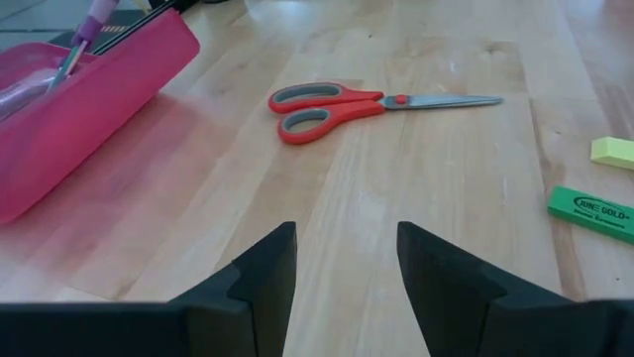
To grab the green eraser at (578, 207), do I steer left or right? right
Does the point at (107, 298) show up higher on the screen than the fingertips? no
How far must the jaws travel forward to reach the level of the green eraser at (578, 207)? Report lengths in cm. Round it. 7 cm
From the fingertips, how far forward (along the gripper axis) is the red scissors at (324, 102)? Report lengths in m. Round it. 0.19 m
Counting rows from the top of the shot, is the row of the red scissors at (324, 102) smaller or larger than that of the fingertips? smaller
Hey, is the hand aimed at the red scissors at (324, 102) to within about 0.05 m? yes
